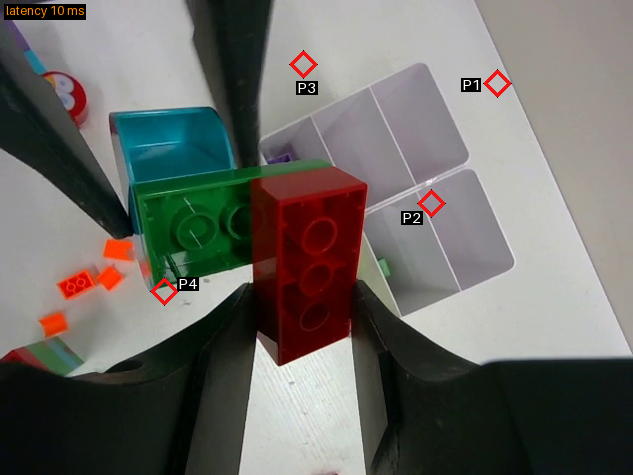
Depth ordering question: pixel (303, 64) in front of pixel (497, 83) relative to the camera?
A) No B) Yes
B
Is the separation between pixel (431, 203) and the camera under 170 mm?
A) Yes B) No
B
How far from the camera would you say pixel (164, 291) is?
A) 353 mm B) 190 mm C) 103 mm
A
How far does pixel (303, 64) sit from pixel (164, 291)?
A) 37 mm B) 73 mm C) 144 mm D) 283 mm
D
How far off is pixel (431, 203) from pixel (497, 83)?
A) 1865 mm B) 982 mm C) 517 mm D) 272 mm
D
